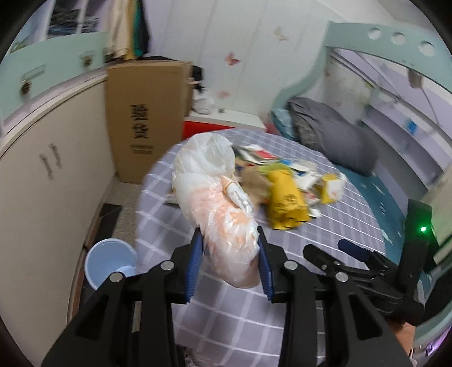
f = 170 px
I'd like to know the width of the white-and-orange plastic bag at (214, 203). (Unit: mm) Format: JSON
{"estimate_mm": 45}
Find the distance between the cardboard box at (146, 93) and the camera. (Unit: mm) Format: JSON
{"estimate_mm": 728}
